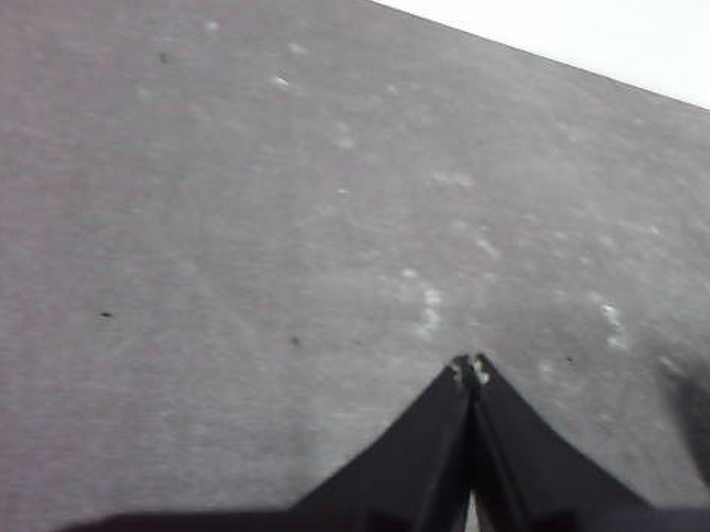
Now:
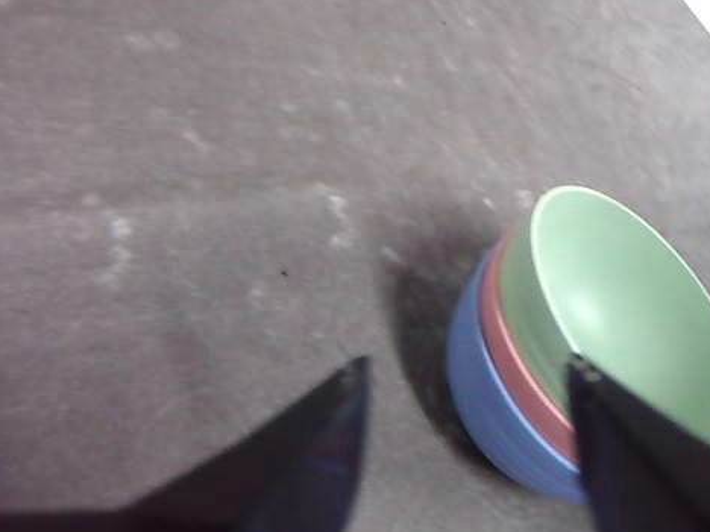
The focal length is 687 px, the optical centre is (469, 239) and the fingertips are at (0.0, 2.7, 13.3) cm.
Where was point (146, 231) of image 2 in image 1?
[451, 303]
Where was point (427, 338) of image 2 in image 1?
out of view
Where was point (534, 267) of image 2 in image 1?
out of view
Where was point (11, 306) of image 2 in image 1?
[348, 337]
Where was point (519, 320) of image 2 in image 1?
out of view
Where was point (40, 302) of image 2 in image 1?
[369, 338]
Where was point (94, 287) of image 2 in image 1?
[411, 336]
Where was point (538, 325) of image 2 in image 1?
out of view
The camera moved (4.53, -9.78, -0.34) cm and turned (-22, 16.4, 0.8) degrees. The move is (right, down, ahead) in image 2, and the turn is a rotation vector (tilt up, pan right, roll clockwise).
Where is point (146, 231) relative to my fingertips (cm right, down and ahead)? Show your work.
In image 1: (451, 303)
Lens distortion: small
With the camera's turn undone = (451, 303) rotated by (22, -16.4, -0.8) degrees = (239, 29)
Disparity in y = 29 - 231 = -202 px
Pixels from centre = 29 - 239 = -210 px
Depth = (focal length · move down - pixels from centre · move ahead) / disparity = (687 · (-9.78) - (-210) · (-0.34)) / (-202) = (-6718.86 - 71.4) / (-202) = -6790.26 / (-202) = 33.6 cm
Right of the camera = (x - centre x) · depth / focal length = (146 - 469) · 33.6 / 687 = -15.8 cm
Down from the camera = (y - centre y) · depth / focal length = (231 - 239) · 33.6 / 687 = -0.4 cm
From the fingertips = (right, down, depth) - fingertips = (-15.8, -0.4, 33.6) - (0.0, 2.7, 13.3) = (-15.8, -3.1, 20.3) cm
Would the fingertips close on that exact spot? no
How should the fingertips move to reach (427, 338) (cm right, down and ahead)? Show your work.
In image 1: out of view, so can't triangulate
Estimated depth ≈ 39.9 cm
Right of the camera = (x - centre x) · depth / focal length = (427 - 469) · 39.9 / 687 = -2.4 cm
Down from the camera = (y - centre y) · depth / focal length = (338 - 239) · 39.9 / 687 = 5.7 cm
From the fingertips = (right, down, depth) - fingertips = (-2.4, 5.7, 39.9) - (0.0, 2.7, 13.3) = (-2.4, 3.0, 26.6) cm
Would the fingertips close on that exact spot? no
